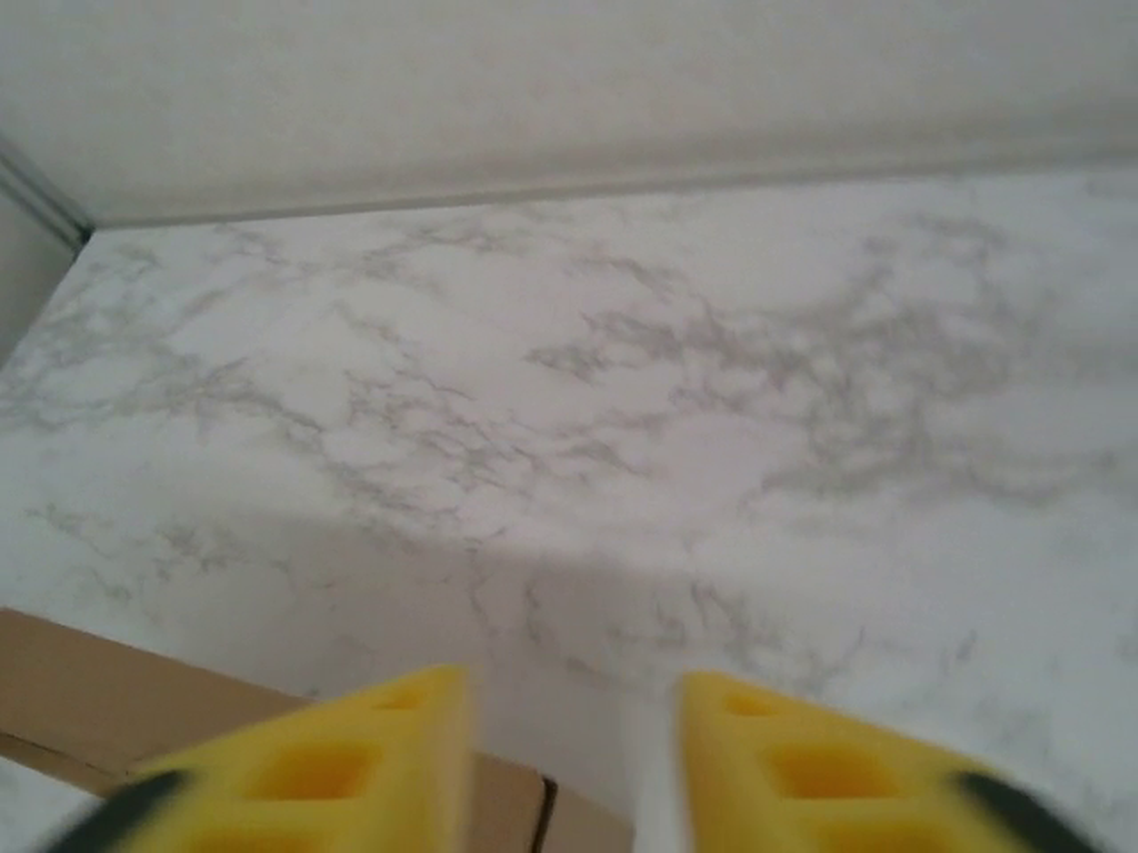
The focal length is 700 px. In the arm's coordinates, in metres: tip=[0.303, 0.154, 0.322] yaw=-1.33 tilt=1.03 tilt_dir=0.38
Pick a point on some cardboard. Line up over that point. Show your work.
Cardboard: pixel (93, 706)
Where the gripper would land: (720, 839)
Error right in the image ≈ -0.223 m
Error up in the image ≈ 0.036 m
Image right, in the arm's axes = (cos(yaw), sin(yaw)) = (cos(-1.33), sin(-1.33)) = (0.238, -0.971)
Image up, in the arm's axes = (-sin(yaw), cos(yaw)) = (0.971, 0.238)
Move = error right × image right + error up × image up = -0.223 × (0.238, -0.971) + 0.036 × (0.971, 0.238) = (-0.018, 0.225) m
Target = tip + move = (0.303, 0.154) + (-0.018, 0.225) = (0.285, 0.379) m
Length of the move = √((-0.018)² + 0.225²) = 0.226 m
Lined up before the move (within 0.02 m)? 0.226 ≥ 0.02, so no
